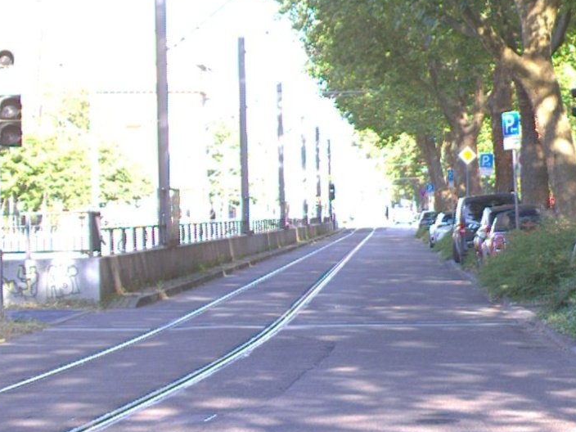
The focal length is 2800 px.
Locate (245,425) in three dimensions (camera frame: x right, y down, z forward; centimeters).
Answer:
(-31, 152, 2060)

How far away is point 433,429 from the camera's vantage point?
66.3ft

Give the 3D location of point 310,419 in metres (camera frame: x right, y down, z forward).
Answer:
(0.17, 1.54, 21.37)

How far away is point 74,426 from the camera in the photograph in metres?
20.4

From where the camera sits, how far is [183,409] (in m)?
22.8

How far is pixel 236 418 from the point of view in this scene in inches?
844

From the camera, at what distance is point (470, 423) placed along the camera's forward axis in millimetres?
20549

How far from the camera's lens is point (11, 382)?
26.7 metres

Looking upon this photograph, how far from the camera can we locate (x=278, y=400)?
932 inches

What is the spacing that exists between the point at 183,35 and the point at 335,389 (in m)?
33.7

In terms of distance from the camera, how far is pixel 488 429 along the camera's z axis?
20.1 m

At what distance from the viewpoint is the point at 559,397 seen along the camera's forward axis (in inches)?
926

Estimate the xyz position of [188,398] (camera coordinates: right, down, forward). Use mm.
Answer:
(-837, 1535, 23742)
